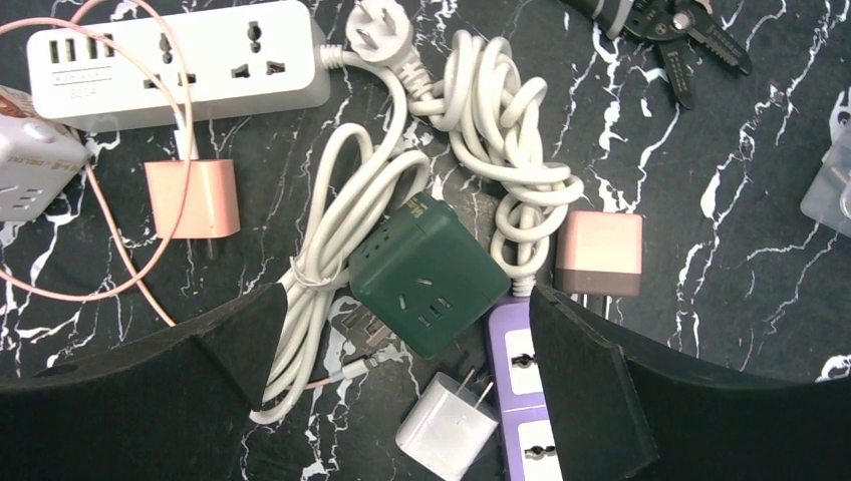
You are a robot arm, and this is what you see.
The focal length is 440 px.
TCP lateral offset to the white power strip located at x=249, y=45:
8.5 centimetres left
TCP to the white power strip located at x=249, y=45 along tool axis:
14.9 centimetres
the green cube adapter located at x=430, y=281 sideways distance from gripper:
1.0 centimetres right
the small white charger located at x=451, y=423 lateral offset from jaws:
2.1 centimetres right
the green cube adapter located at x=430, y=281 along-axis offset from the jaw tips:
3.2 centimetres
the small white charger located at x=451, y=423 depth:
23.3 centimetres
